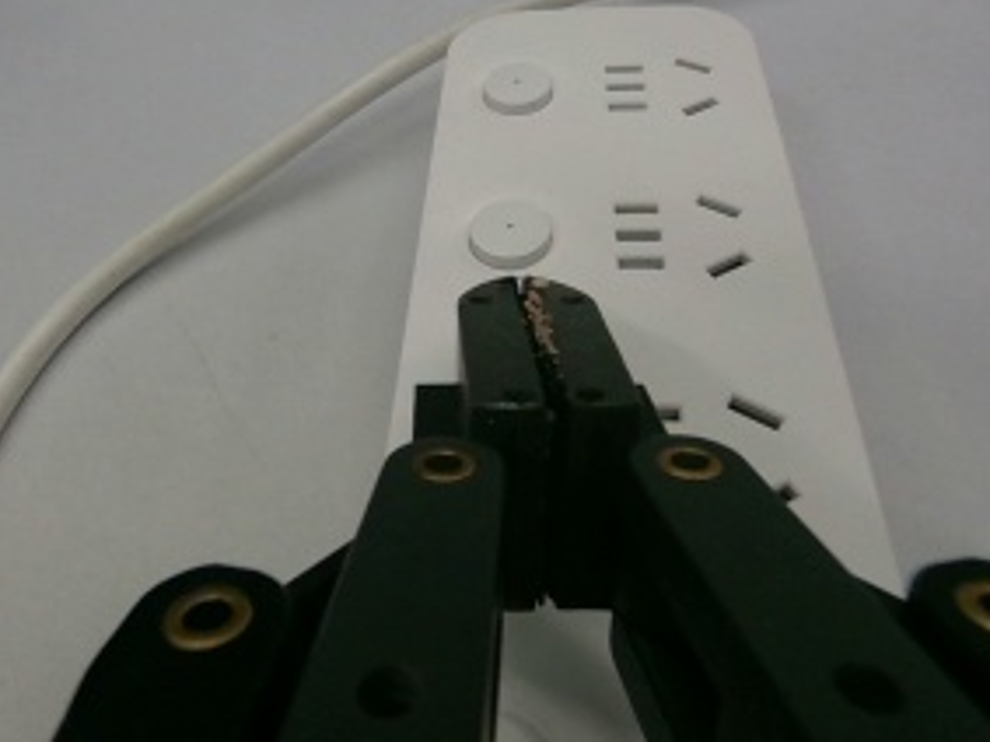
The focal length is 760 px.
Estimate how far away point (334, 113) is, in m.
0.20
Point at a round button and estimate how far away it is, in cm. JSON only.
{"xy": [508, 225], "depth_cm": 13.2}
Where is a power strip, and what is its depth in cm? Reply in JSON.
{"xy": [610, 187], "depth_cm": 13.8}
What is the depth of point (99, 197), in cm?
20.1
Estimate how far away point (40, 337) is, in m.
0.17
